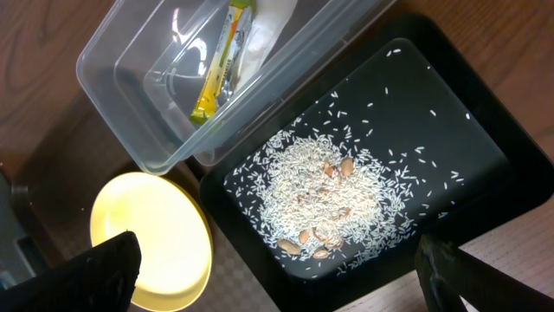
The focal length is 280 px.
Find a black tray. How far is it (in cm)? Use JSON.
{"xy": [489, 151], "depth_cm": 25.0}
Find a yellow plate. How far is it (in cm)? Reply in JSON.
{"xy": [143, 204], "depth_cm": 36.8}
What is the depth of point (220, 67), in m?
0.28
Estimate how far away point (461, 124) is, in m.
0.25
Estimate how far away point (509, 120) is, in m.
0.24
